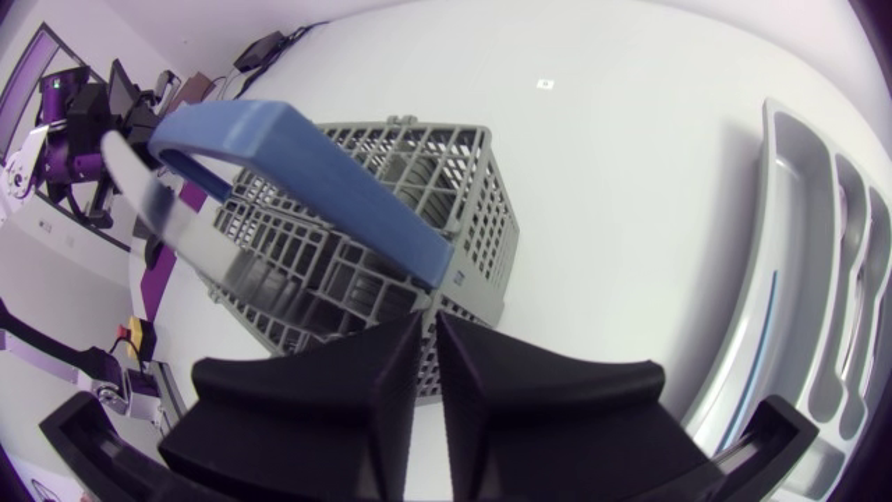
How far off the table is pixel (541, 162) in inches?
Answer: 0.0 in
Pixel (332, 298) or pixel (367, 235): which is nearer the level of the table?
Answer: Pixel (332, 298)
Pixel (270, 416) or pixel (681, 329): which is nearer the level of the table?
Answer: Pixel (681, 329)
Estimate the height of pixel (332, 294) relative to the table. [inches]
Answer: 5.0 in
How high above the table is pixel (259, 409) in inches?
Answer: 7.9 in
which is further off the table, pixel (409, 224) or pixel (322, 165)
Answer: Pixel (322, 165)
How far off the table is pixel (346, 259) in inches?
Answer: 5.1 in
